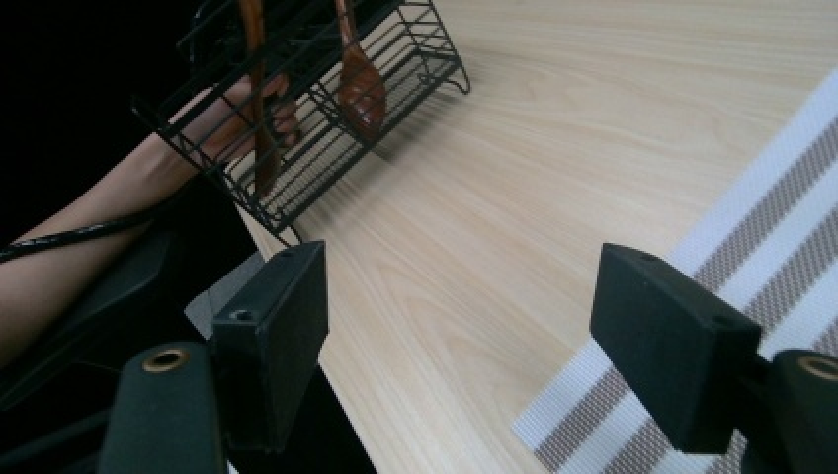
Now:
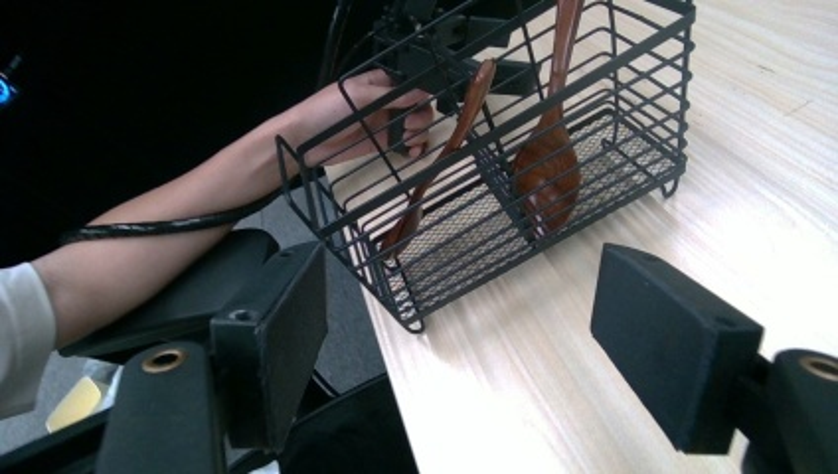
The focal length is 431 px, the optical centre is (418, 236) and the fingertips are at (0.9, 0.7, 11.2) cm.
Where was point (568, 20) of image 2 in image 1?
out of view
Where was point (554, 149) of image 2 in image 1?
[358, 67]
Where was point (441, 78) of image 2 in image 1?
[277, 55]
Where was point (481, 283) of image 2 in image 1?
[329, 184]
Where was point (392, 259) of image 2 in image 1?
[263, 199]
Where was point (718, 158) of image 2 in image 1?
[495, 60]
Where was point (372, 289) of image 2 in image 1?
[248, 211]
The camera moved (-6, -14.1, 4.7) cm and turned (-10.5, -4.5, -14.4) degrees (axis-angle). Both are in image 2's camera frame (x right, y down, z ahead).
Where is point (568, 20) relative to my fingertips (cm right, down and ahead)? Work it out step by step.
In image 1: out of view, so can't triangulate
Depth ≈ 22.9 cm
Right of the camera = (x − centre x) × depth ÷ focal length = (568 − 418) × 22.9 ÷ 431 = 8.0 cm
Down from the camera = (y − centre y) × depth ÷ focal length = (20 − 236) × 22.9 ÷ 431 = -11.5 cm
From the fingertips = (right, down, depth) − fingertips = (8.0, -11.5, 22.9) − (0.9, 0.7, 11.2) = (7.1, -12.2, 11.7) cm
Would the fingertips close on that exact spot? no
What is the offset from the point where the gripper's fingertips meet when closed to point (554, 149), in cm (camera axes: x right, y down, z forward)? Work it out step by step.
In image 1: (358, 67)
Lens distortion: small
Without the rotation = (358, 67) rotated by (10.5, 4.5, 14.4) degrees = (446, -37)
Shift in y = -37 − 149 = -186 px
Pixels from centre = -37 − 236 = -273 px
Depth = (focal length × move down − pixels from centre × move ahead) ÷ shift = (431 × (-14.1) − (-273) × 4.7) ÷ (-186) = (-6077.1 − (-1283.1)) ÷ (-186) = -4794 ÷ (-186) = 25.8 cm
Right of the camera = (x − centre x) × depth ÷ focal length = (554 − 418) × 25.8 ÷ 431 = 8.1 cm
Down from the camera = (y − centre y) × depth ÷ focal length = (149 − 236) × 25.8 ÷ 431 = -5.2 cm
From the fingertips = (right, down, depth) − fingertips = (8.1, -5.2, 25.8) − (0.9, 0.7, 11.2) = (7.2, -5.9, 14.6) cm
Would the fingertips close on that exact spot? no
